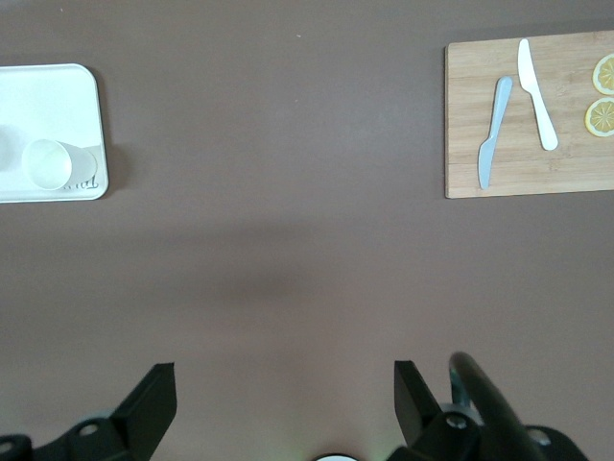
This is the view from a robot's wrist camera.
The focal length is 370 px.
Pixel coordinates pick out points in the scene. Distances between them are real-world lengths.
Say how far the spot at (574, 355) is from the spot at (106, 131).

89.1 cm

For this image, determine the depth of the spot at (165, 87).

59.9 cm

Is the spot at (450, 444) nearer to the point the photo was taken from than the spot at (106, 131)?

yes

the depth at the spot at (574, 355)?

64.6 cm

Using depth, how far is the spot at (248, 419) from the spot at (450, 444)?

68.5 cm

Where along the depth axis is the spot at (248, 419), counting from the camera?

69.3 cm

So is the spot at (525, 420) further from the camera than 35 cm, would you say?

yes

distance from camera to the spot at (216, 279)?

65.0 cm

